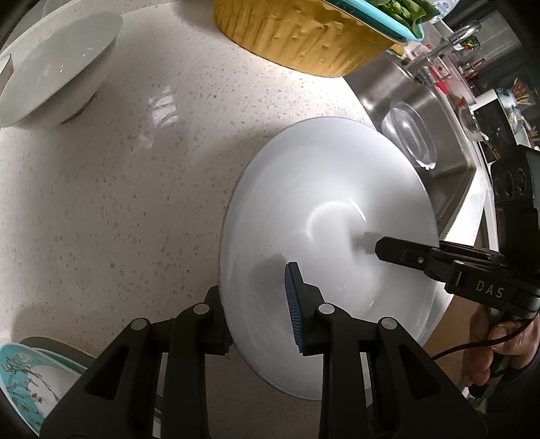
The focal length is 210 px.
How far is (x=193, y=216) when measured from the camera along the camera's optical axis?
11.2 cm

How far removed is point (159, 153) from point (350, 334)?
132 millimetres

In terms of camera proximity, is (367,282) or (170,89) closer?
(170,89)

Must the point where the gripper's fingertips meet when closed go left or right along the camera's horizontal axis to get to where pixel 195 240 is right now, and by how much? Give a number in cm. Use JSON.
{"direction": "left", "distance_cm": 3.8}

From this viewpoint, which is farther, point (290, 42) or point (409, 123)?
point (409, 123)

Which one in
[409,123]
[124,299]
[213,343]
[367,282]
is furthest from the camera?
[409,123]

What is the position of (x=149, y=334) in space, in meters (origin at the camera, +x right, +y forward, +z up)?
(-0.043, 0.061, -0.044)

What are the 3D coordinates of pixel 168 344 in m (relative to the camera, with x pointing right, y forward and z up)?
(-0.036, 0.061, -0.047)

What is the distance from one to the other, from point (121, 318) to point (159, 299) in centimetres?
2.8

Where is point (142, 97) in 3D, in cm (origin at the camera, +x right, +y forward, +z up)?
(-8.6, 11.0, 8.5)

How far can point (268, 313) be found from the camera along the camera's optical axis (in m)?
0.111

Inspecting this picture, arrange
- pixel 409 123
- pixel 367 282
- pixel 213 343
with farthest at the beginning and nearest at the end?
pixel 409 123
pixel 367 282
pixel 213 343

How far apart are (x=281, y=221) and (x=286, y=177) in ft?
0.085

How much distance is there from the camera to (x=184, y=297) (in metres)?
0.103

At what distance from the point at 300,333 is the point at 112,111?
0.170m

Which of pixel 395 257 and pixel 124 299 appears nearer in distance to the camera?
pixel 124 299

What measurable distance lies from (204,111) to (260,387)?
0.191 m

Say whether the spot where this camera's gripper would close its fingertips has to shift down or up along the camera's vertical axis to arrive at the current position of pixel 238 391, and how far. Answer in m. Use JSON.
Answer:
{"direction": "down", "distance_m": 0.079}

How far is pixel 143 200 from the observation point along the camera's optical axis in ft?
0.340

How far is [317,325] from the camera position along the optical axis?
2.79 inches

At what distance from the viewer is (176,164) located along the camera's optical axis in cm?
11.3

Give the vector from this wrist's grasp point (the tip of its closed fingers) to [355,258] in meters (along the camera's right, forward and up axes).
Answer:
(0.068, 0.013, 0.005)

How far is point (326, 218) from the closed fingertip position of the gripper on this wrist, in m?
0.055

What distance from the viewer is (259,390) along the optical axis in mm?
106

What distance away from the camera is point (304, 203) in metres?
0.130

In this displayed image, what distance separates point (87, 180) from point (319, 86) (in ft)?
0.660

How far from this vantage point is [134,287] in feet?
0.307
